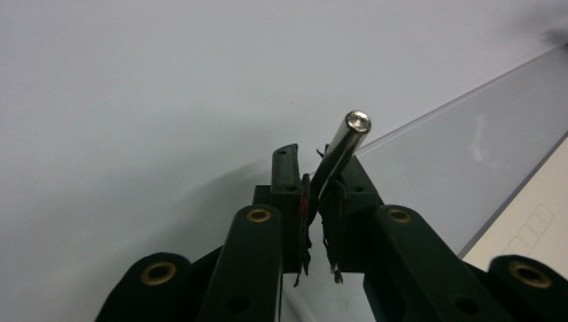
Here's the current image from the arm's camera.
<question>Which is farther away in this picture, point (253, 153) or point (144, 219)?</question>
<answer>point (253, 153)</answer>
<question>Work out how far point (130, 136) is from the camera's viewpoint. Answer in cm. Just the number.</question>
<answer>12.6</answer>
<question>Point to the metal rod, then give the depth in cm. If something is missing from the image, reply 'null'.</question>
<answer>(339, 156), 7.7 centimetres</answer>
